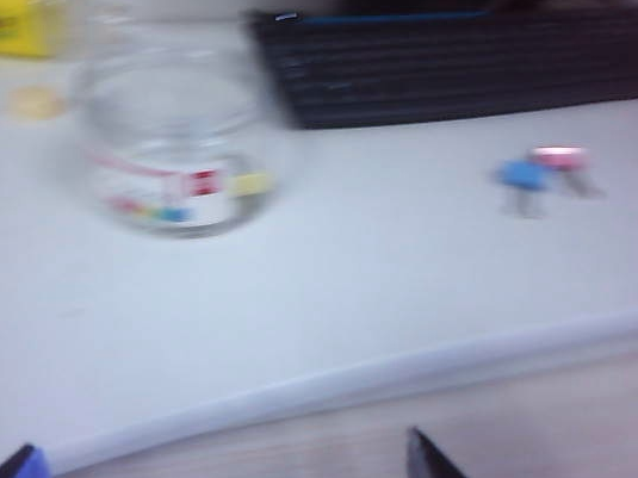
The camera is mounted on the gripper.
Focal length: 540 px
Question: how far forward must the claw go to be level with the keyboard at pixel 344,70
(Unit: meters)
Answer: 0.349 m

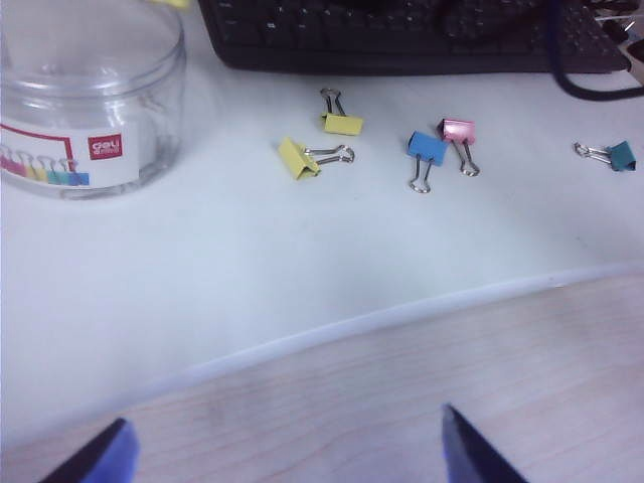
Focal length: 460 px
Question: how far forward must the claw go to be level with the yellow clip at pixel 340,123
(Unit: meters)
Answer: 0.240 m

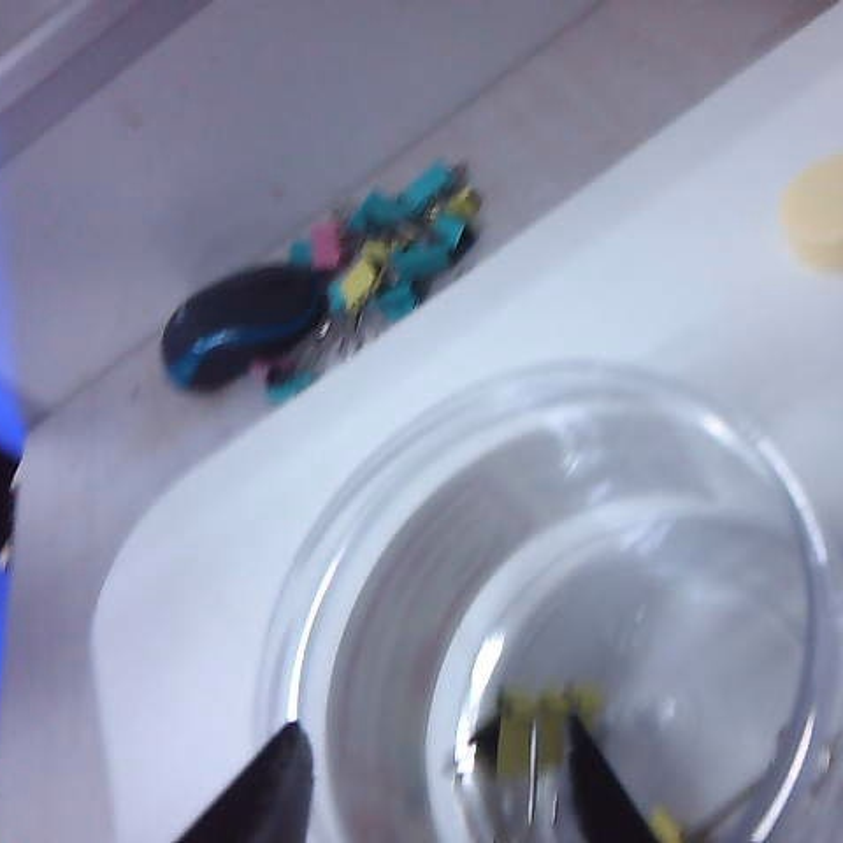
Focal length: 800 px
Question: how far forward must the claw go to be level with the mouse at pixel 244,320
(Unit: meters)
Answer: 0.315 m

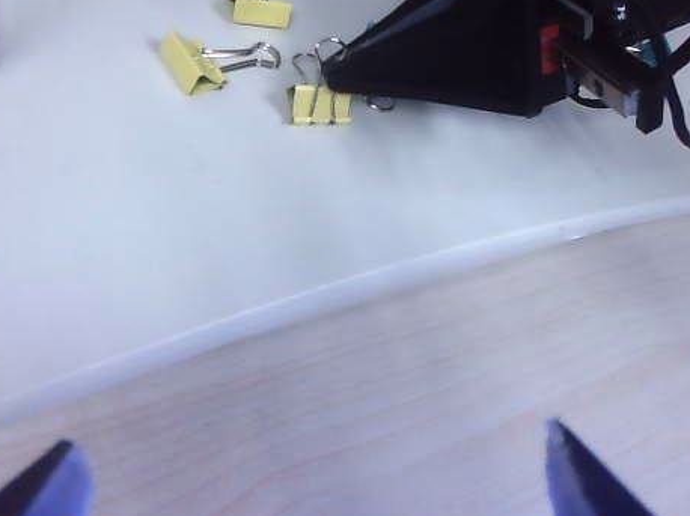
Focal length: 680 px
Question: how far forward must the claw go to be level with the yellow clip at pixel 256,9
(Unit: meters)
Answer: 0.237 m

